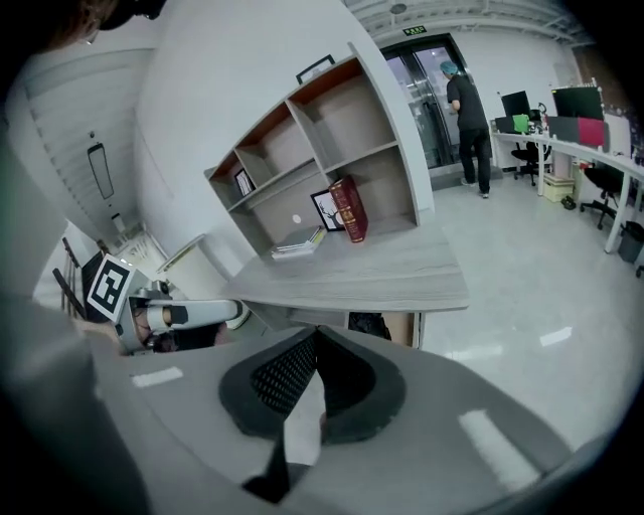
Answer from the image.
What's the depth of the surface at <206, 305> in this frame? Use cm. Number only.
14.7
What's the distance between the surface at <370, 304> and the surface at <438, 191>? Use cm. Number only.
300.3
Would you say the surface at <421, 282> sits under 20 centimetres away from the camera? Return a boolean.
False
